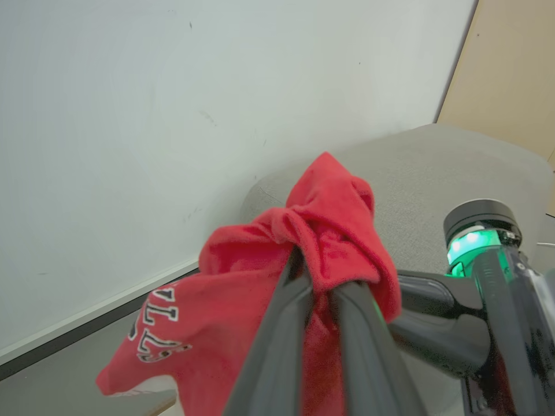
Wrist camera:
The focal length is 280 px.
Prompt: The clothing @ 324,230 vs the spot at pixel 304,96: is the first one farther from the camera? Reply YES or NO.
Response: NO

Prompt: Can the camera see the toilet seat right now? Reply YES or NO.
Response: NO

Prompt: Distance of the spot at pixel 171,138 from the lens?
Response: 23.7 inches

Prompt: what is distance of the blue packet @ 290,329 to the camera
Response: I can't tell, because I don't see any blue packet.

